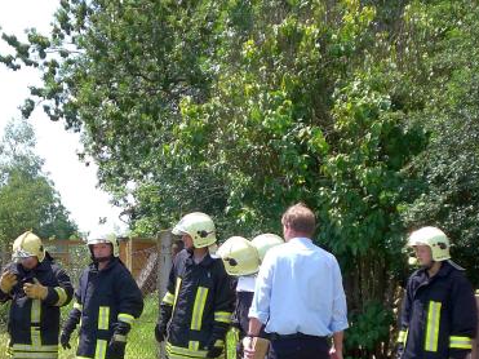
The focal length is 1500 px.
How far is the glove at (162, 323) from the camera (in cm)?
1175.0
